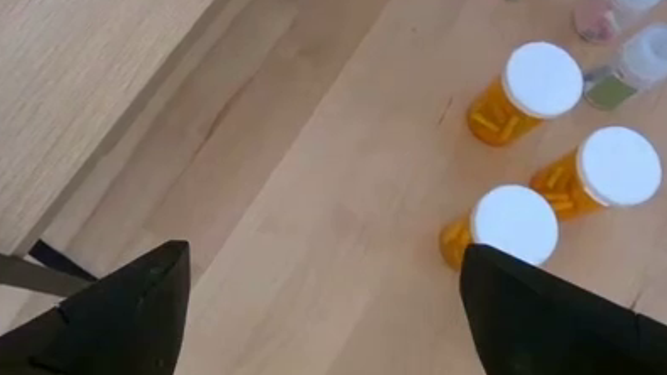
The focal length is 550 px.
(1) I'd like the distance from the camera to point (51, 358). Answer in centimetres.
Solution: About 6.0 cm
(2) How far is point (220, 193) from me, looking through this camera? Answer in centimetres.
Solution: About 33.2 cm
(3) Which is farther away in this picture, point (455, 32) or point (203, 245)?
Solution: Point (455, 32)
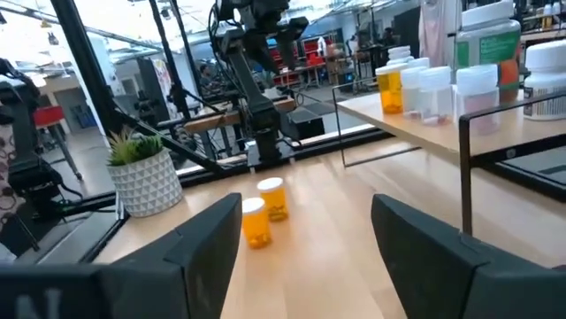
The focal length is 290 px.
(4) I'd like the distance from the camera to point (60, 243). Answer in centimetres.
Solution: About 59.3 cm
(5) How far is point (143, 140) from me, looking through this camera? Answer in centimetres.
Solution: About 63.4 cm
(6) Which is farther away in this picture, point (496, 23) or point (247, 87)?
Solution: Point (247, 87)
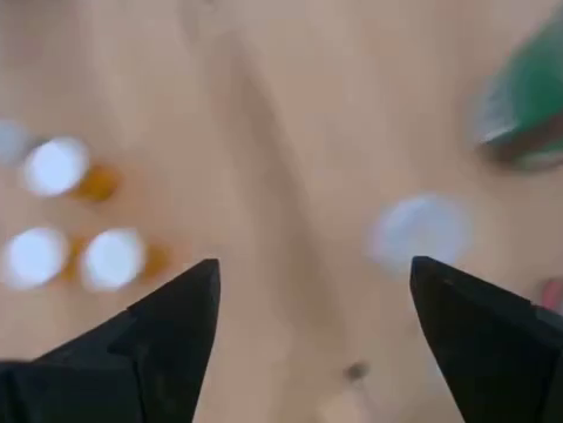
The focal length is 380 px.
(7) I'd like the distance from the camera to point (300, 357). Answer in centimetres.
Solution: About 34.7 cm
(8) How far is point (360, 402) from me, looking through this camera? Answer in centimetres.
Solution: About 33.7 cm
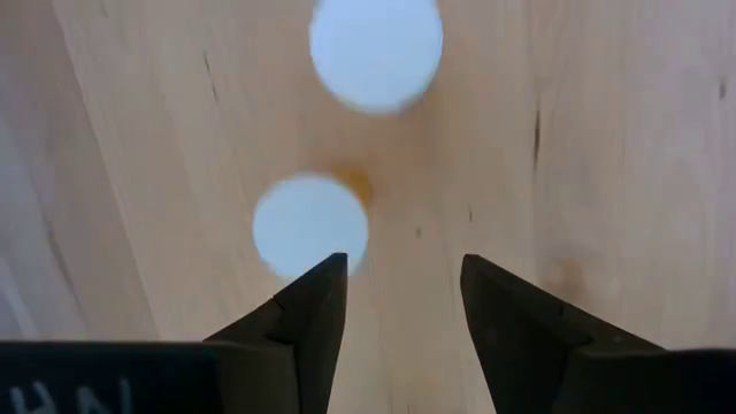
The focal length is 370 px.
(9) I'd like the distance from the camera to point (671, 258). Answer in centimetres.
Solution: About 19.5 cm
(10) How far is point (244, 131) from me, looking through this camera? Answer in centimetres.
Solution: About 19.7 cm
